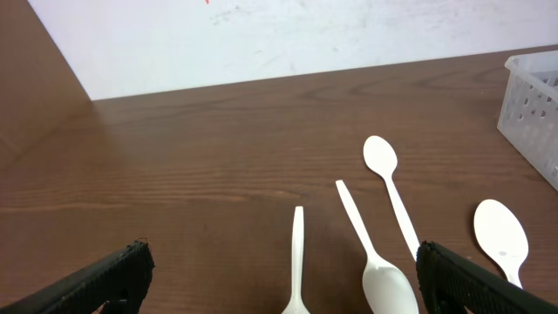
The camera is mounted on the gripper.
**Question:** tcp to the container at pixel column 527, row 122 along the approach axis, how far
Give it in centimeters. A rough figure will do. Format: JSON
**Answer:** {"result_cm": 22}

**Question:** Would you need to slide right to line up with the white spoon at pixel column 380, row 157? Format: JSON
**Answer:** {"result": true}

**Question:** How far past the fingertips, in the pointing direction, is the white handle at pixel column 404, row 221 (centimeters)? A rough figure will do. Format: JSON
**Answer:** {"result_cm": 15}

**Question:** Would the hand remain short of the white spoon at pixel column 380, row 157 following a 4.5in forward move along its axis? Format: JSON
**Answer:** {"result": true}

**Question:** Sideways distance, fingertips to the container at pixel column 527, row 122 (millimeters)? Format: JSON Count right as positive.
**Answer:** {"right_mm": 266}

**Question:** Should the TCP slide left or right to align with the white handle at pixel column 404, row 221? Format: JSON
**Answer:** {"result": "right"}

